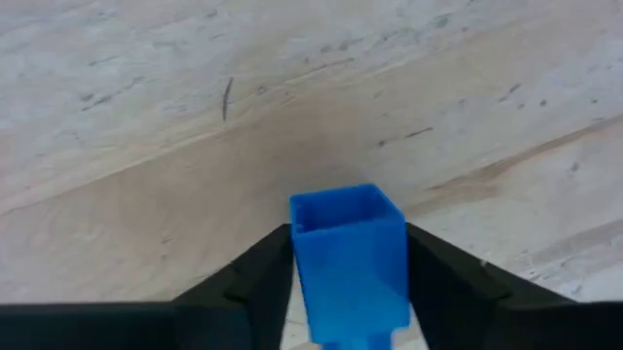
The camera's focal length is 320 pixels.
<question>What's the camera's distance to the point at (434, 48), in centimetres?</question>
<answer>10.2cm from the camera.</answer>
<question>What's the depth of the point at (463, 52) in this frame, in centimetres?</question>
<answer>10.4cm from the camera.</answer>
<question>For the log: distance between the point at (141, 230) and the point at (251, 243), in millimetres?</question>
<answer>The distance is about 38mm.</answer>
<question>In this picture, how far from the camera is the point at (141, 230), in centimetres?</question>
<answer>Its depth is about 11.0cm.</answer>
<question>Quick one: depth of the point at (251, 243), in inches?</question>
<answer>Maybe 4.6in.</answer>
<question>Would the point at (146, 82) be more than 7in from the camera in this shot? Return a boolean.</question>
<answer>False</answer>
